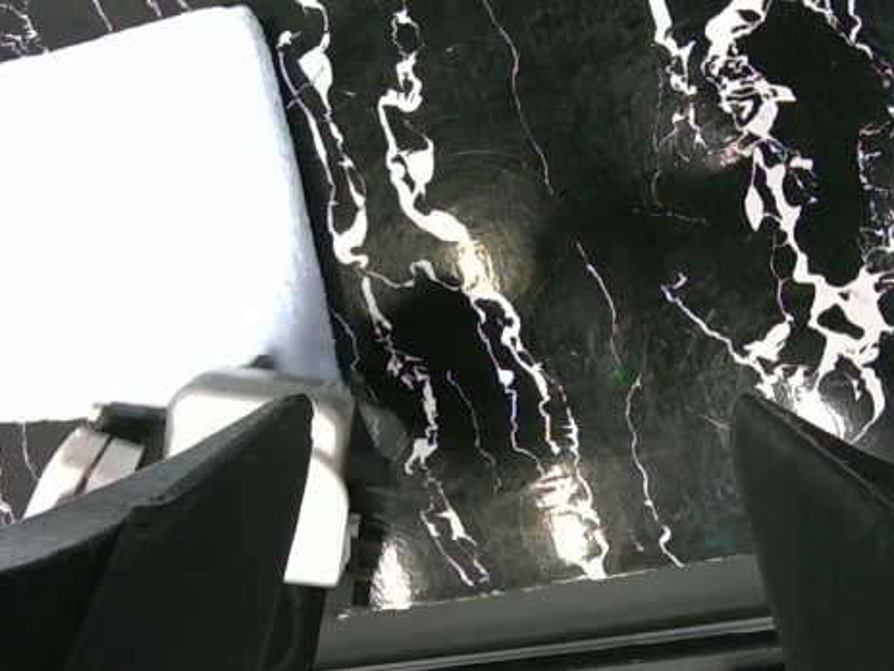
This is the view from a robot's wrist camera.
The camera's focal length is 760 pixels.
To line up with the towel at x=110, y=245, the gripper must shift left.
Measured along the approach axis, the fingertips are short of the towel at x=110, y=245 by 18 centimetres.
